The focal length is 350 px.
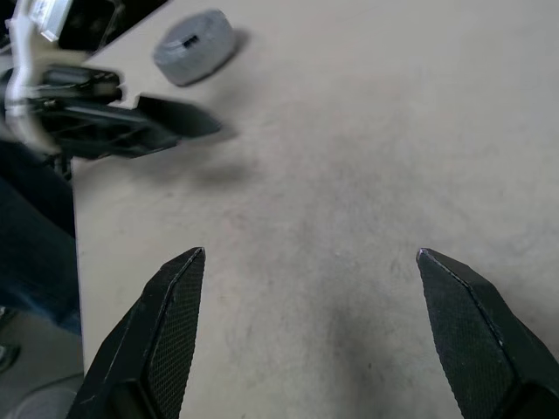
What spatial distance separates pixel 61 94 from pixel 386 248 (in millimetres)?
184

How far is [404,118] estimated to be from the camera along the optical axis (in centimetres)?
18.5

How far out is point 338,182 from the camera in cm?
18.0

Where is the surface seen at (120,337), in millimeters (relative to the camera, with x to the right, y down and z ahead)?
(-30, 25, 66)

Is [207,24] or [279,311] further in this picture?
[207,24]

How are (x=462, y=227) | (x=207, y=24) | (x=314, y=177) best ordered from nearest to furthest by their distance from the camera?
(x=462, y=227) → (x=314, y=177) → (x=207, y=24)

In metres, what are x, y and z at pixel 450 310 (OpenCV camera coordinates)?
(0.042, 0.024, 0.082)

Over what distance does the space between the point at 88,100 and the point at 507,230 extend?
0.210 m

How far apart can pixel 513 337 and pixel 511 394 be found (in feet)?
0.035

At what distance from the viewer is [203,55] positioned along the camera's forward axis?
30.5 cm

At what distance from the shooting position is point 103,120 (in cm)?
18.0

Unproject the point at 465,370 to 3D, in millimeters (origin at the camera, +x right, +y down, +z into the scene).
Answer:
(42, 36, 75)

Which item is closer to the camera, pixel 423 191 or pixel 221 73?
pixel 423 191

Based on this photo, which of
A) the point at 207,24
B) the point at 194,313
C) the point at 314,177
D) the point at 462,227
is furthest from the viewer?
the point at 207,24

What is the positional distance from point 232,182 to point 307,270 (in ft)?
0.278

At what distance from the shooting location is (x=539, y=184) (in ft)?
0.439

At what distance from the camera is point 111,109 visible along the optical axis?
0.180 metres

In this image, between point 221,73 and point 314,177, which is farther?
point 221,73

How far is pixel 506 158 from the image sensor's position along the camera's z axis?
145 mm

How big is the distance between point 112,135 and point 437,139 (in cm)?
17.0

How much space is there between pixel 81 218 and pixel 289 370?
0.718 ft

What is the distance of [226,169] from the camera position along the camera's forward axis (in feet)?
0.749

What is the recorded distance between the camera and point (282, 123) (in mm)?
231
